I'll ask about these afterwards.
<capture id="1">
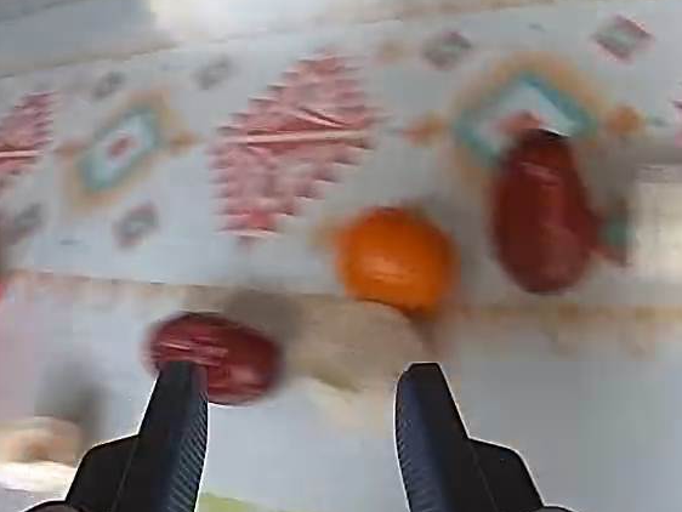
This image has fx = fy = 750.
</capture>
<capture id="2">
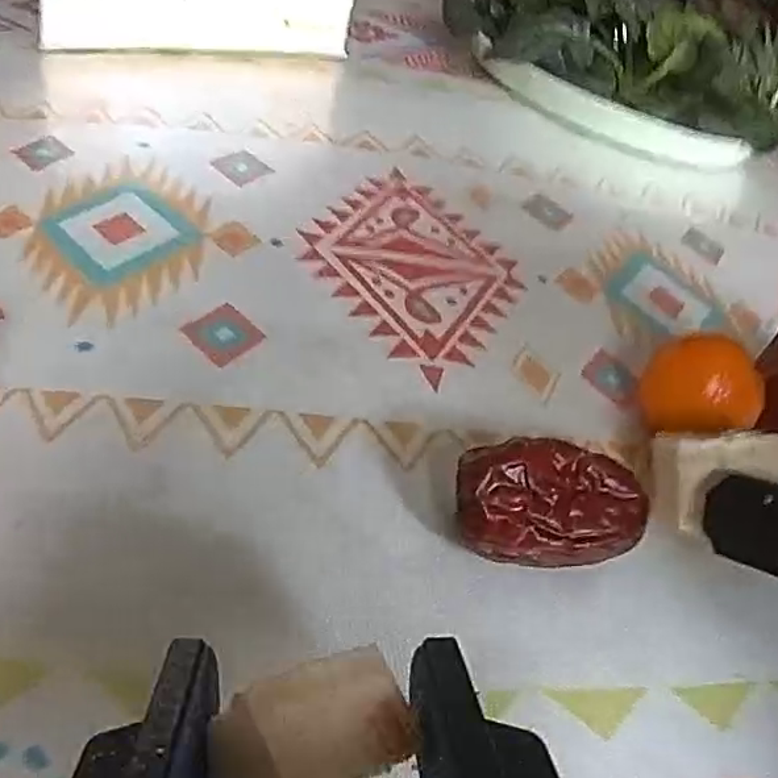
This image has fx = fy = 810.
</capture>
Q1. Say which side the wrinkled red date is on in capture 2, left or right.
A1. right

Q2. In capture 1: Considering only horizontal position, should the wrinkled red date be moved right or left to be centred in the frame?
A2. right

